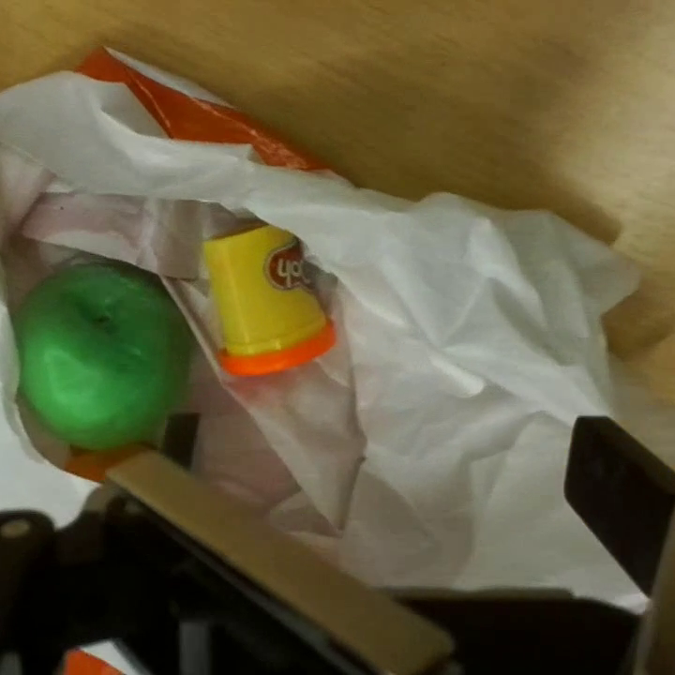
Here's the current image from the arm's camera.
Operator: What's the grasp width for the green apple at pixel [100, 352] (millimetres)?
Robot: 73 millimetres
